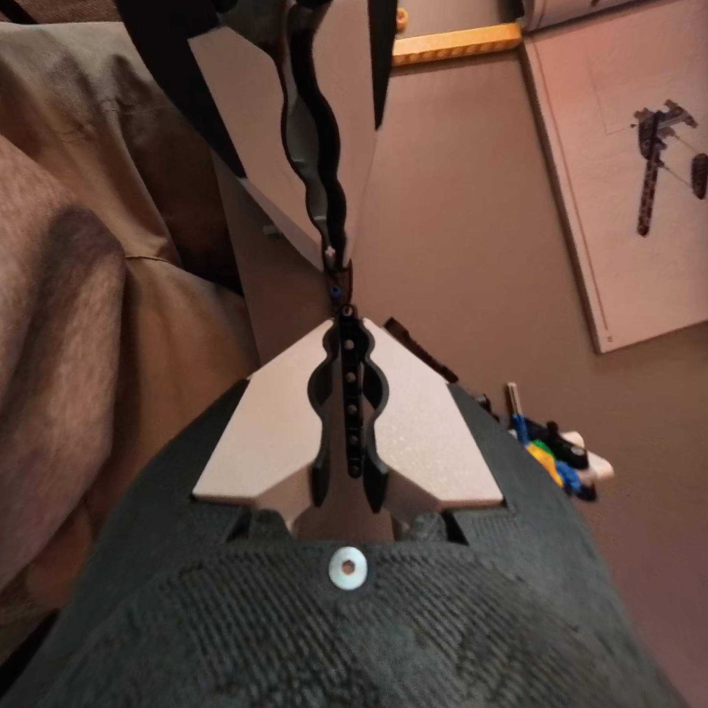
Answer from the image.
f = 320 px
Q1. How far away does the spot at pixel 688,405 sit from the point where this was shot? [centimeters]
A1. 20.4 centimeters

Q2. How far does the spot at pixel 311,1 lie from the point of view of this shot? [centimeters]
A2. 10.9 centimeters

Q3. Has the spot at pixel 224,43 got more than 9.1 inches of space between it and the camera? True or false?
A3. false

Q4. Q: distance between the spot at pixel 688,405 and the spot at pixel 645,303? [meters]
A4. 0.073 meters

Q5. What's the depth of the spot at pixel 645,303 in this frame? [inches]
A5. 7.6 inches

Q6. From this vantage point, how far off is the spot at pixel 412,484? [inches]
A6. 2.6 inches

